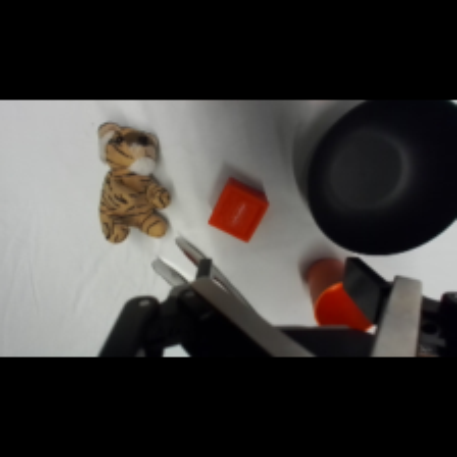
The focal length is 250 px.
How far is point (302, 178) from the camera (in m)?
0.329
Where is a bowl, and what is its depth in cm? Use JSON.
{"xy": [386, 176], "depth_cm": 32.0}
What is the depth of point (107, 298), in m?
0.410
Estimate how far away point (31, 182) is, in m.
0.351
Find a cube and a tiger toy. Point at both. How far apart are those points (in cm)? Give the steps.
Cube: pixel (239, 209), depth ≈ 30.0 cm
Tiger toy: pixel (129, 180), depth ≈ 30.4 cm
Difference in the image plane ≈ 14.0 cm
Depth difference = 30.4 - 30.0 = 0.4 cm
Total distance = √(difference in the image plane² + depth difference²) = √(14.0² + 0.4²) = 14.0 cm
